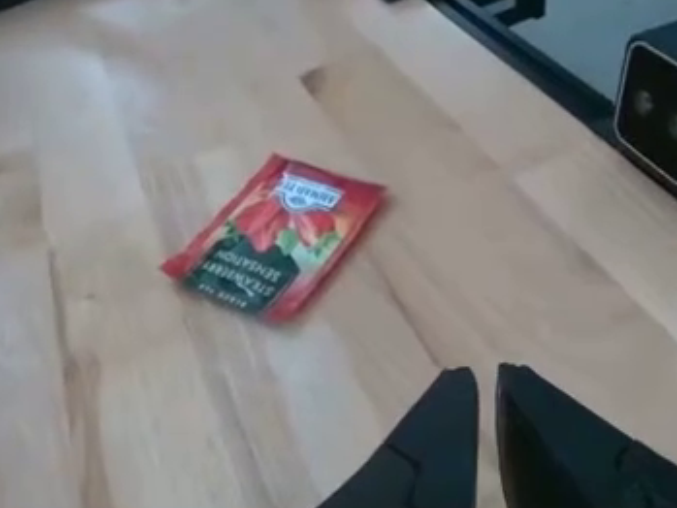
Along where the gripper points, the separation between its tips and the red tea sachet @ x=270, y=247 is 5.6 inches.
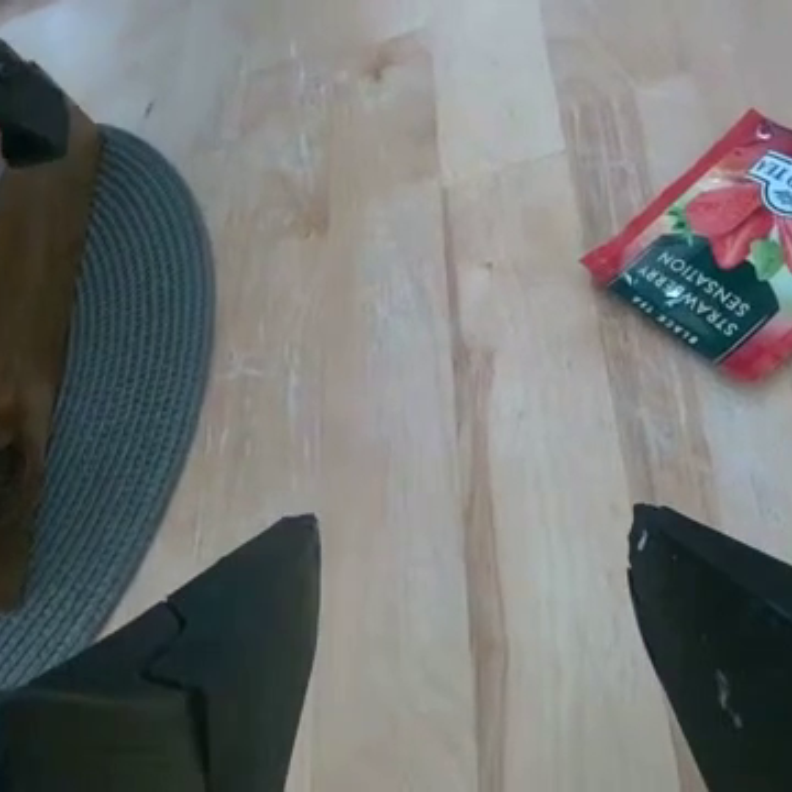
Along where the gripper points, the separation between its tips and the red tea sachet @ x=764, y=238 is 4.5 inches.
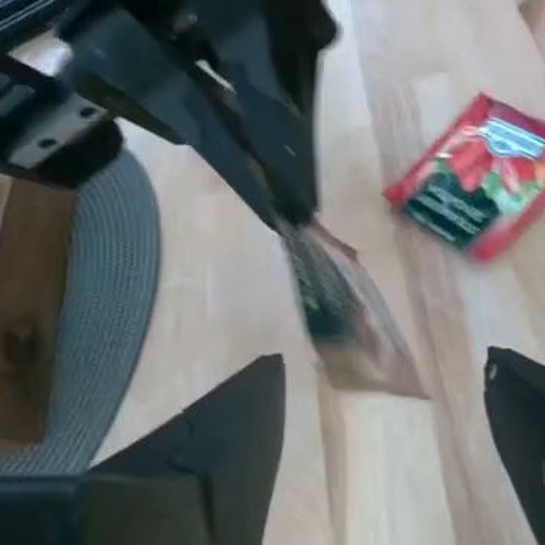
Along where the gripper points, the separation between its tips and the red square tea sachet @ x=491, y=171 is 5.4 inches.
